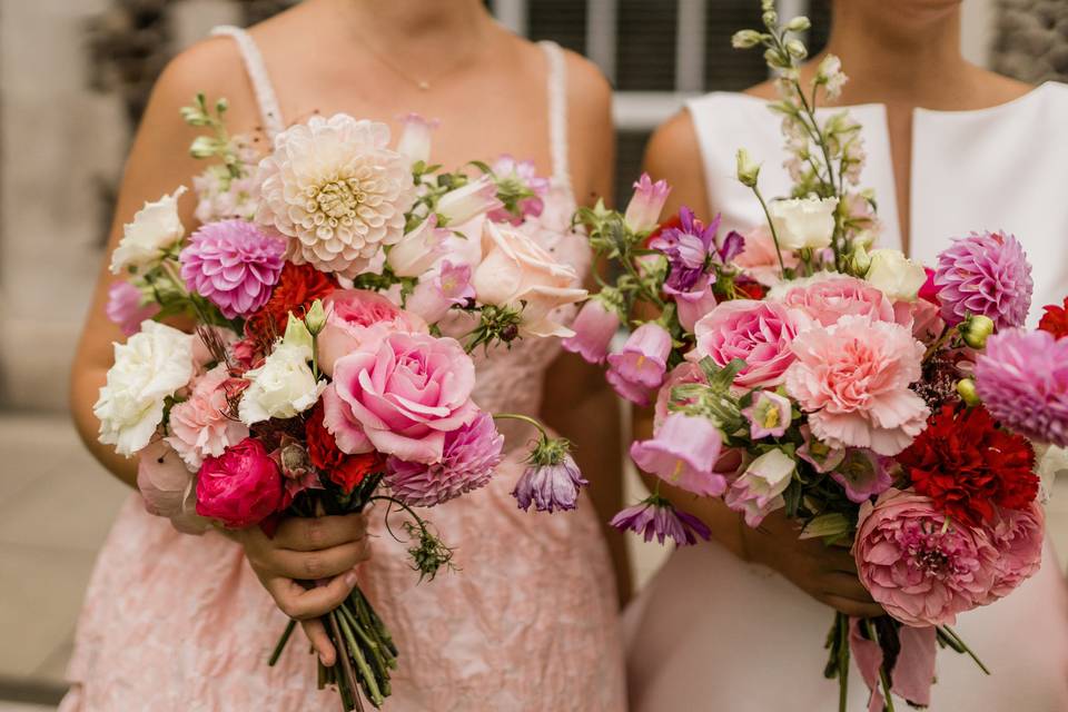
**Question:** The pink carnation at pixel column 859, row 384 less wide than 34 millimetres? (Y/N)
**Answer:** N.

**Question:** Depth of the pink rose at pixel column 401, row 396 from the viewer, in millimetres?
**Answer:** Approximately 736 millimetres.

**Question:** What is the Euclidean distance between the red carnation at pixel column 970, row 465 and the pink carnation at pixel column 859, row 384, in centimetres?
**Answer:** Approximately 7.0 centimetres.

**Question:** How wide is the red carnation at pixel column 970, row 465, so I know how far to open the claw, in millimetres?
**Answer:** Approximately 65 millimetres.

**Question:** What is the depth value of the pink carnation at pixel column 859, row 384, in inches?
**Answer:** Approximately 28.9 inches.

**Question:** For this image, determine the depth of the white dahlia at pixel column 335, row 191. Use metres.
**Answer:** Approximately 0.764 metres.

